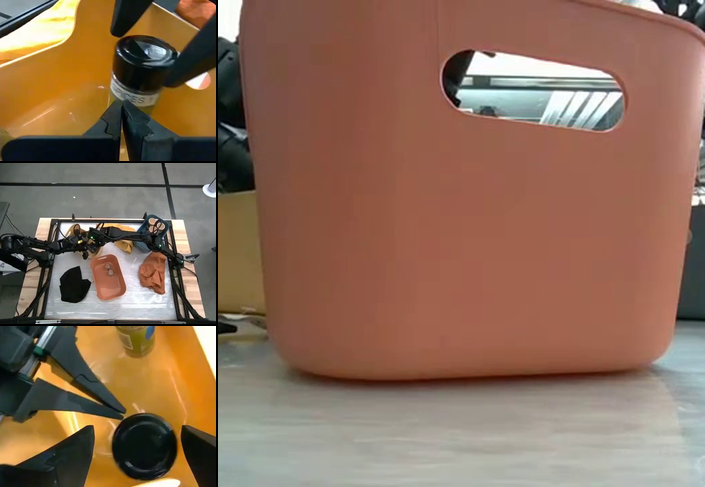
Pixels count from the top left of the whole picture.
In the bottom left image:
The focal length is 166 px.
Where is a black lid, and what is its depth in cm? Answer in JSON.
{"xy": [145, 445], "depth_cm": 11.5}
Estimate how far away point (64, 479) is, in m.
0.07
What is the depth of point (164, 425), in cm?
11.7
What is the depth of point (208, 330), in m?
0.23
